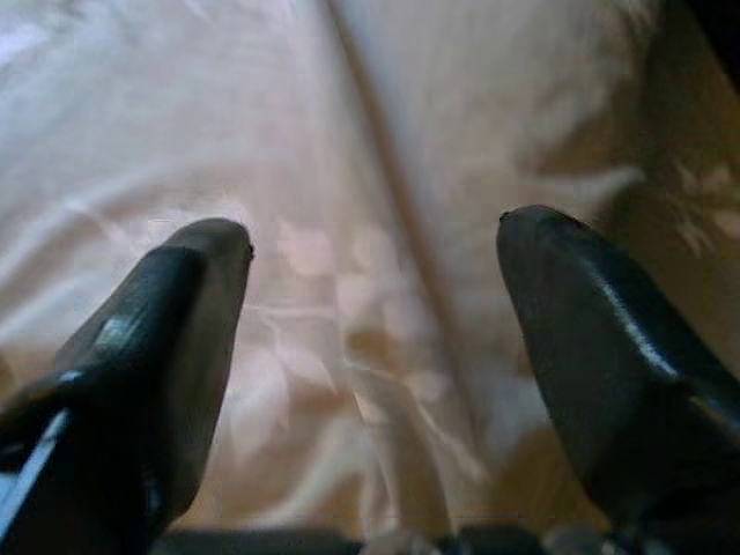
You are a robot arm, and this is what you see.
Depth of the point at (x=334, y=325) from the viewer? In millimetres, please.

roughly 182mm

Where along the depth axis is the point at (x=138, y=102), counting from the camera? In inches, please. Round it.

roughly 10in

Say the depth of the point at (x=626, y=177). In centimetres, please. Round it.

roughly 20cm

